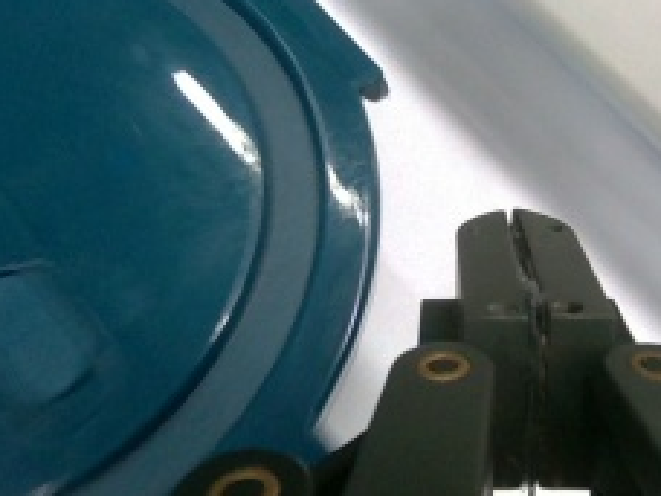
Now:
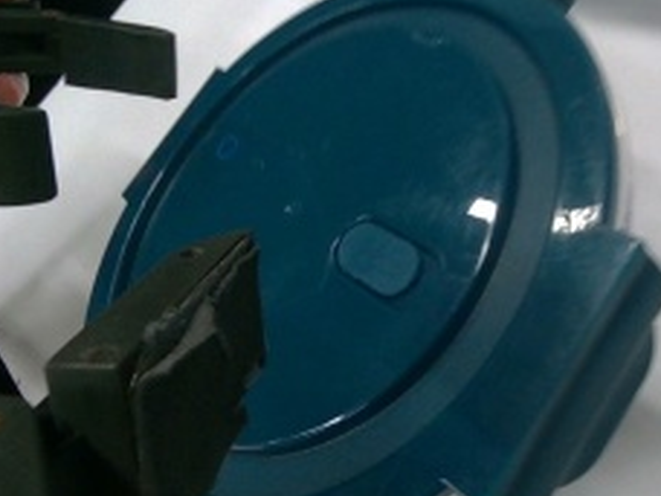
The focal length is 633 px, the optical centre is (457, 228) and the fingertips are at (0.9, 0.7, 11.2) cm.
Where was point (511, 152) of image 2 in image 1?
[249, 274]
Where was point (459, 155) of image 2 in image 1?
[186, 252]
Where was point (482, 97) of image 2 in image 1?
[240, 189]
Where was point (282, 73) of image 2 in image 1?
out of view
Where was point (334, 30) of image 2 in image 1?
out of view
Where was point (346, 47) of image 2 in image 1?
out of view
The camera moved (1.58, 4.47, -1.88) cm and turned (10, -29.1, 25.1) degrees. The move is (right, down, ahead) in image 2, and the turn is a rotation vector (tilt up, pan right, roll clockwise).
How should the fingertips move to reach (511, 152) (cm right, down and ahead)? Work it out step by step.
In image 1: (249, 274)
Lens distortion: small
Corrected for the turn = (249, 274) rotated by (-10, 29.1, -25.1) degrees = (633, 399)
Shift in y = 399 − 152 = 247 px
Pixels from centre = 399 − 228 = 171 px
Depth = (focal length × move down − pixels from centre × move ahead) ÷ shift = (633 × 4.47 − 171 × (-1.88)) ÷ 247 = (2829.51 − (-321.48)) ÷ 247 = 3150.99 ÷ 247 = 12.8 cm
Right of the camera = (x − centre x) × depth ÷ focal length = (511 − 457) × 12.8 ÷ 633 = 1.1 cm
Down from the camera = (y − centre y) × depth ÷ focal length = (152 − 228) × 12.8 ÷ 633 = -1.5 cm
From the fingertips = (right, down, depth) − fingertips = (1.1, -1.5, 12.8) − (0.9, 0.7, 11.2) = (0.2, -2.2, 1.6) cm
Would the fingertips close on that exact spot? no
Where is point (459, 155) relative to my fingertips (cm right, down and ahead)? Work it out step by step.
In image 1: (186, 252)
Lens distortion: small
Corrected for the turn = (186, 252) rotated by (-10, 29.1, -25.1) degrees = (569, 398)
Shift in y = 398 − 155 = 243 px
Pixels from centre = 398 − 228 = 170 px
Depth = (focal length × move down − pixels from centre × move ahead) ÷ shift = (633 × 4.47 − 170 × (-1.88)) ÷ 243 = (2829.51 − (-319.6)) ÷ 243 = 3149.11 ÷ 243 = 13.0 cm
Right of the camera = (x − centre x) × depth ÷ focal length = (459 − 457) × 13.0 ÷ 633 = 0.0 cm
Down from the camera = (y − centre y) × depth ÷ focal length = (155 − 228) × 13.0 ÷ 633 = -1.5 cm
From the fingertips = (right, down, depth) − fingertips = (0.0, -1.5, 13.0) − (0.9, 0.7, 11.2) = (-0.9, -2.2, 1.8) cm
Would the fingertips close on that exact spot? no
